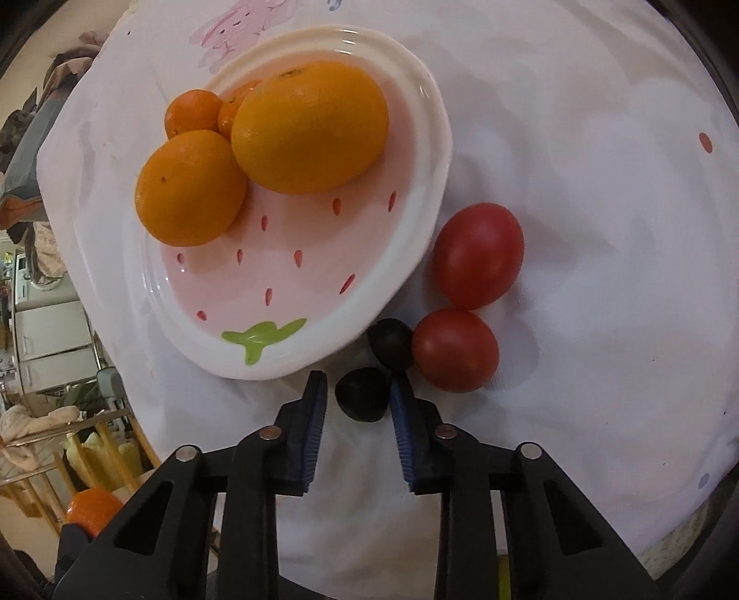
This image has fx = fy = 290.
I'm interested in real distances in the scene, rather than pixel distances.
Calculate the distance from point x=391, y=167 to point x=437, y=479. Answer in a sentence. The real-world distance between point x=391, y=167 and point x=437, y=479 is approximately 0.11 m.
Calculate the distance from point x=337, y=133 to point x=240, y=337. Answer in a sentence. The real-world distance between point x=337, y=133 and point x=240, y=337 is approximately 0.10 m.
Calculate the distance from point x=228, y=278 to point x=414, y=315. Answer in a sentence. The real-world distance between point x=228, y=278 and point x=414, y=315 is approximately 0.11 m.
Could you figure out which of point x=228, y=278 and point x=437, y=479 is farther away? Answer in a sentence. When point x=228, y=278 and point x=437, y=479 are compared by camera distance, the farther is point x=228, y=278.
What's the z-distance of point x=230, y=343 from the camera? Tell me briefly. Point x=230, y=343 is at a depth of 0.13 m.
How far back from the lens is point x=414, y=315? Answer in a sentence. From where the picture was taken, point x=414, y=315 is about 0.11 m away.
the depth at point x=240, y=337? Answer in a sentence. Seen from the camera, point x=240, y=337 lies at a depth of 0.13 m.
